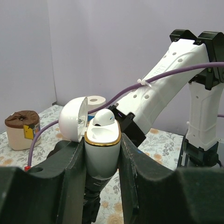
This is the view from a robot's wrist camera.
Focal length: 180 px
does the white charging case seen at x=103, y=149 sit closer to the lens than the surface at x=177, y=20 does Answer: Yes
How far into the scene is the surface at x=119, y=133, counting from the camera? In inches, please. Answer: Roughly 4.7 in.
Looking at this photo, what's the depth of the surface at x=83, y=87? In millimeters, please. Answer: Looks like 985 mm.
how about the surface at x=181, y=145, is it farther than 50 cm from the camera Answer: Yes
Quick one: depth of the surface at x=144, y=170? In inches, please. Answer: It's about 2.9 in away.
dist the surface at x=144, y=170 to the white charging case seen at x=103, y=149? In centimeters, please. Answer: approx 3.6 cm
